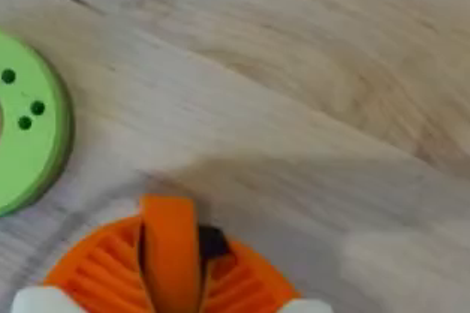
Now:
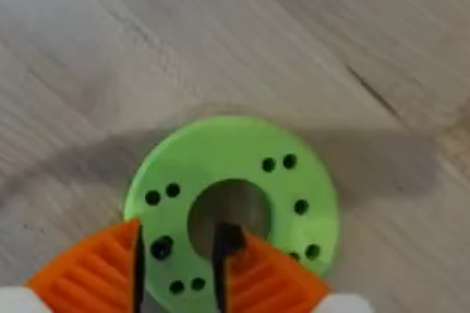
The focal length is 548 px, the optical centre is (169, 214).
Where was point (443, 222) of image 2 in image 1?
[162, 88]
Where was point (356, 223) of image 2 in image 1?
[83, 112]
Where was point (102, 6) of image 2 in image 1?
out of view
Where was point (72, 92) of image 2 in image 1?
out of view
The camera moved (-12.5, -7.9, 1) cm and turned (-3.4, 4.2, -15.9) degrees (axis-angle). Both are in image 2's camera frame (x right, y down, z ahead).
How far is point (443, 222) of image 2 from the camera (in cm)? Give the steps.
Match in image 1: (162, 88)
Lens distortion: small
With the camera's turn undone = (162, 88) rotated by (3.4, -4.2, 15.9) degrees = (162, 51)
Disparity in x = 162 - 443 = -281 px
Pixels from centre = 162 - 169 = -7 px
Depth = (focal length * move right - pixels from centre * move ahead) / disparity = (548 * (-12.5) - (-7) * 1) / (-281) = (-6850 - (-7)) / (-281) = -6843 / (-281) = 24.4 cm
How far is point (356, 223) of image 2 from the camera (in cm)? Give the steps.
Match in image 1: (83, 112)
Lens distortion: small
With the camera's turn undone = (83, 112) rotated by (3.4, -4.2, 15.9) degrees = (77, 51)
Disparity in x = 77 - 356 = -279 px
Pixels from centre = 77 - 169 = -92 px
Depth = (focal length * move right - pixels from centre * move ahead) / disparity = (548 * (-12.5) - (-92) * 1) / (-279) = (-6850 - (-92)) / (-279) = -6758 / (-279) = 24.2 cm
